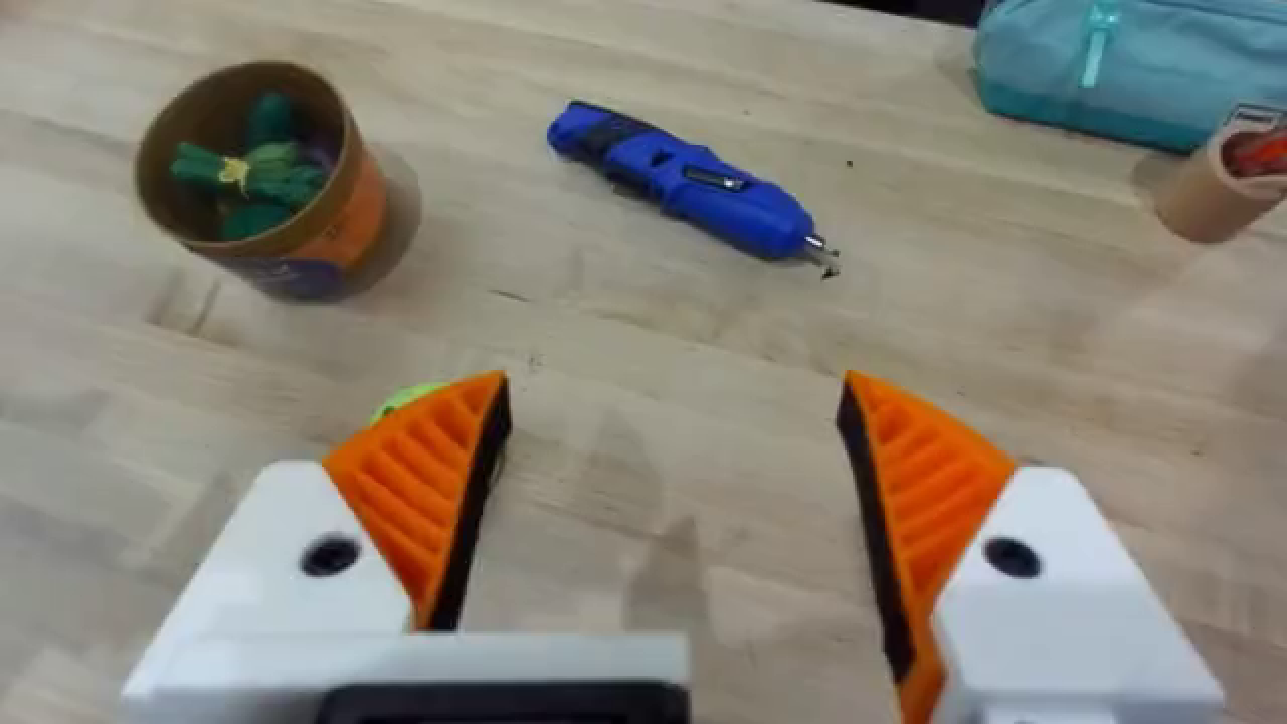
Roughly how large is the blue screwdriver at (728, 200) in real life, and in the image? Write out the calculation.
True size: about 21.9 cm
Edge pixels: (557, 117), (837, 253)
Size in the image = sqrt((837 - 557)^2 + (253 - 117)^2) = 311 px
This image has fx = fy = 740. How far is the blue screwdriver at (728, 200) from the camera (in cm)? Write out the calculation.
Depth = focal length * true size / size in the image = 740 * 21.9 / 311 = 52.1 cm
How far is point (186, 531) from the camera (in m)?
0.518
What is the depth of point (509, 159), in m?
0.550
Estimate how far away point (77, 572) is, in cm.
52.0
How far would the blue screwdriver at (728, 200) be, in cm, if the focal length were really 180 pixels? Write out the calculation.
Depth = focal length * true size / size in the image = 180 * 21.9 / 311 = 12.7 cm
